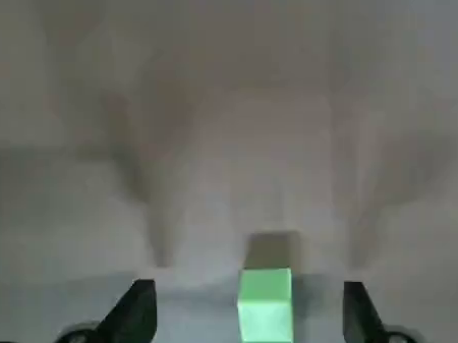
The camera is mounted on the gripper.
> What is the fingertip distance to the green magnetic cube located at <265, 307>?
0.7 inches.
